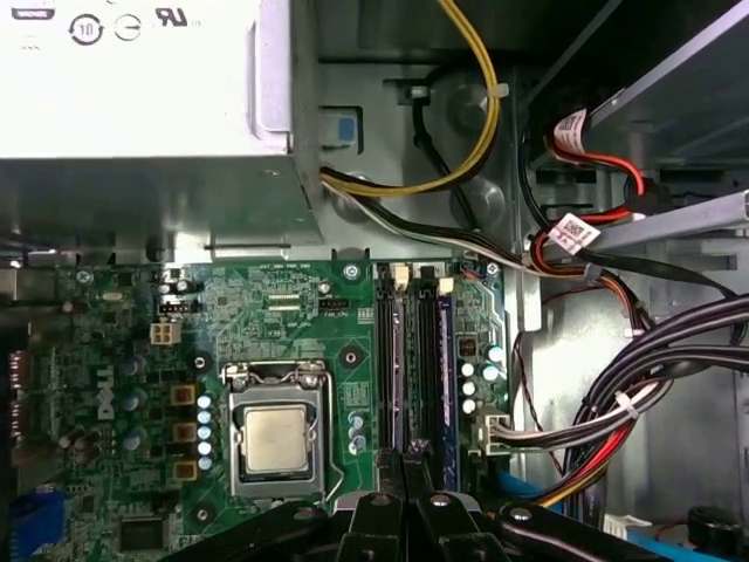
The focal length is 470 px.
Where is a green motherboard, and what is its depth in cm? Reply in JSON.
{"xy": [180, 363], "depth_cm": 23.1}
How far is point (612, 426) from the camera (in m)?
0.186
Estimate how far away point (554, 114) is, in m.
0.193
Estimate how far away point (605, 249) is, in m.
0.171
